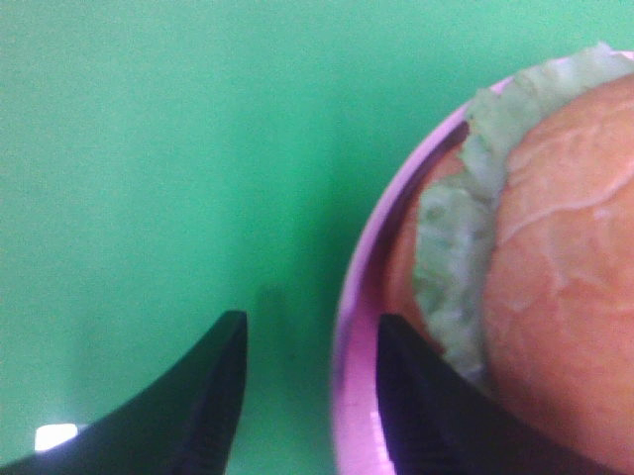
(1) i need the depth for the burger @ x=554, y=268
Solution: Roughly 8.7 centimetres from the viewpoint.
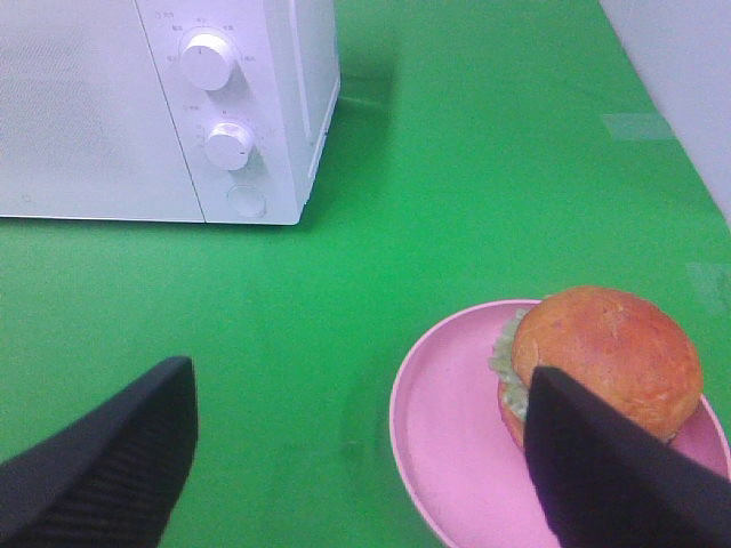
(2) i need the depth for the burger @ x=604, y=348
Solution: Roughly 31.0 centimetres from the viewpoint.
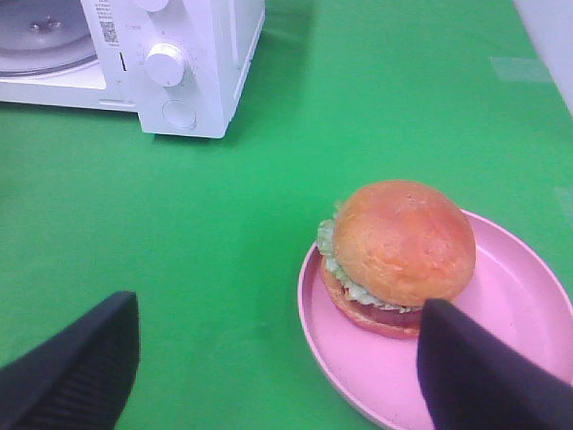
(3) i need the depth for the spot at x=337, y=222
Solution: Roughly 35.4 centimetres from the viewpoint.
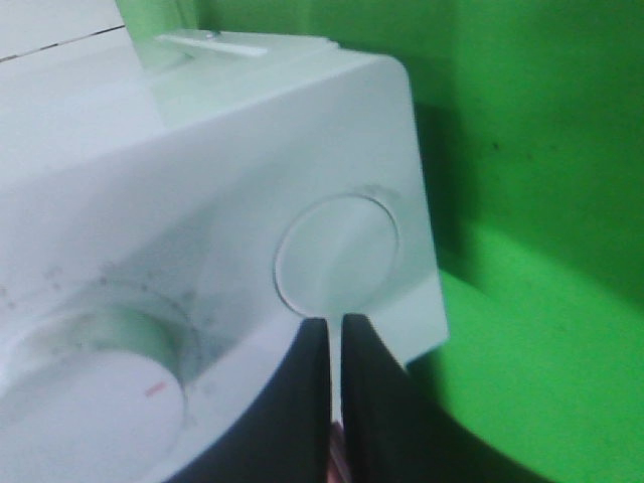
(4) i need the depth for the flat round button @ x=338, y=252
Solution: Roughly 11.9 centimetres from the viewpoint.
